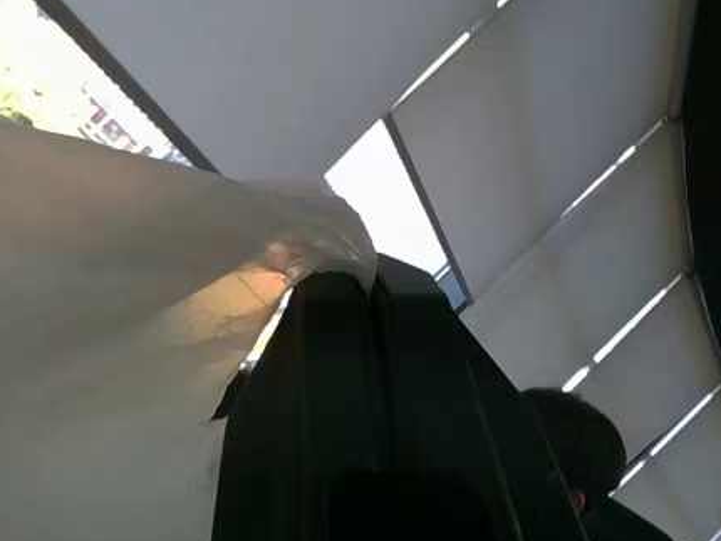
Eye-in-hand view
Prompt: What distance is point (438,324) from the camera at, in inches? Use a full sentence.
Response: The range from the camera to point (438,324) is 3.0 inches.

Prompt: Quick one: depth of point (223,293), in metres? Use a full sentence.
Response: The z-distance from the camera to point (223,293) is 0.098 metres.

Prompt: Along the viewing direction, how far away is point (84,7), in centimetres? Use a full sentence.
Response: Seen from the camera, point (84,7) lies at a depth of 92.7 centimetres.

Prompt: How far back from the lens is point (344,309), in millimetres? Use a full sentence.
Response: Along the camera's viewing axis, point (344,309) is 82 millimetres out.

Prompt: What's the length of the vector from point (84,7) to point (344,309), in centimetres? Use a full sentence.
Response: Taking depth into account, point (84,7) and point (344,309) are 101.7 centimetres apart.

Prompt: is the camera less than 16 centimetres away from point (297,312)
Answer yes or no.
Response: yes

